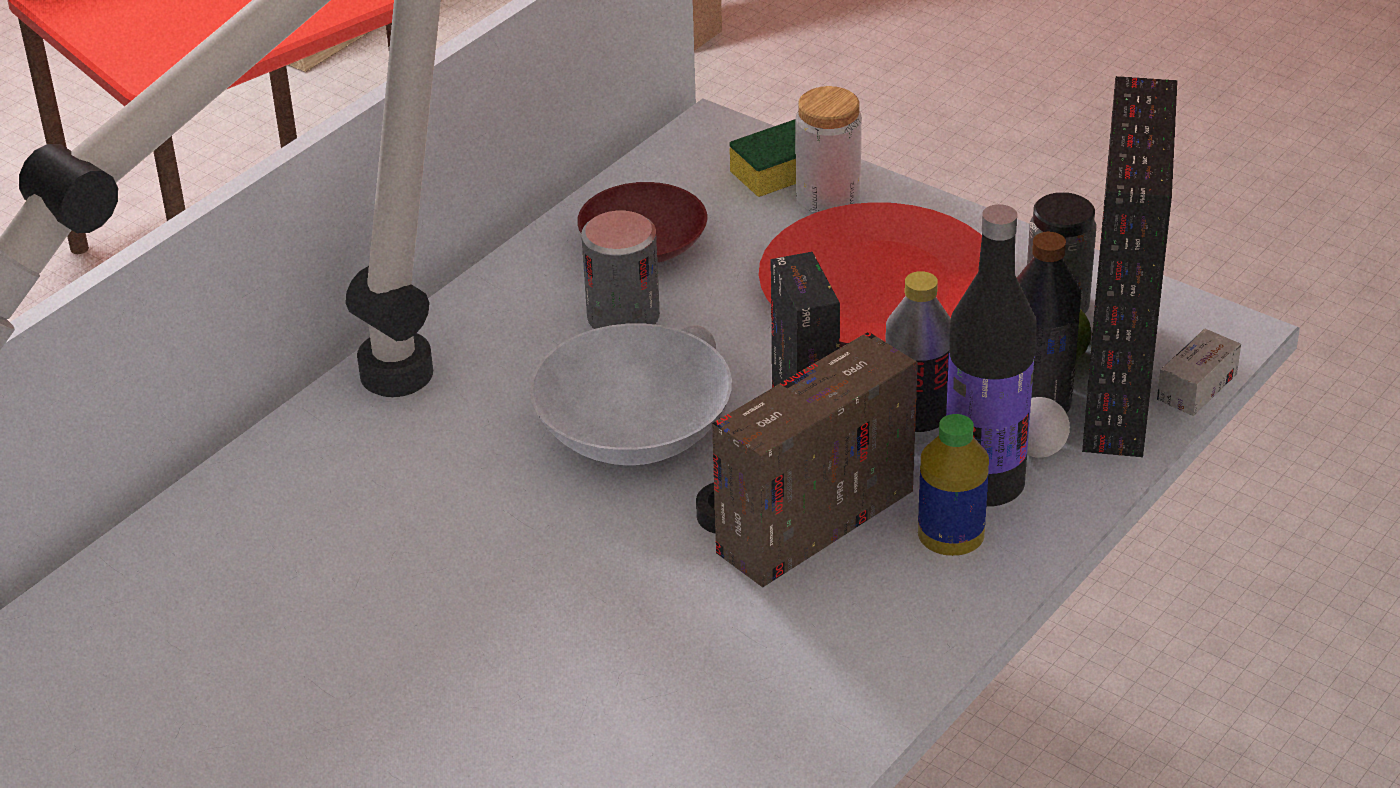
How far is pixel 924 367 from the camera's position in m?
2.328

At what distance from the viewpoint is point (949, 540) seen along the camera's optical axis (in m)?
2.253

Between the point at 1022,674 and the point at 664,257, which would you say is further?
the point at 1022,674

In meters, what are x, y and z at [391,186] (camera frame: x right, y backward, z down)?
(-0.289, -2.351, -0.194)

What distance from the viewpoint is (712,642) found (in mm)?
2185

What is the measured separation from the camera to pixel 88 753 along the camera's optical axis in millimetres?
2102

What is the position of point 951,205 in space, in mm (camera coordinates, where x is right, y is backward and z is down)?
(270, -2694, -202)

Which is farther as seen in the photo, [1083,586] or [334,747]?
[1083,586]

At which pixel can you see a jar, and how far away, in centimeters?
(828, 148), 262.7 centimeters

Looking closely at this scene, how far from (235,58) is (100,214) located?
0.587ft

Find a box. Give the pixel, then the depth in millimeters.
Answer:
(1198, 372), 2398 millimeters

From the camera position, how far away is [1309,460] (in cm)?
339.2

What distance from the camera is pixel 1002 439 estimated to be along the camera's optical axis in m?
2.265

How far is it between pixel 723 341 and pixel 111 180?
2.319 ft

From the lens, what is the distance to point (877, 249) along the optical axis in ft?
8.622

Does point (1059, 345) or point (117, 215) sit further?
point (117, 215)

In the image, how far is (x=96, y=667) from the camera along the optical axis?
218.1 centimetres

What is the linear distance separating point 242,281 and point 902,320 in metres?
0.623

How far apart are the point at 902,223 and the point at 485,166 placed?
442 mm
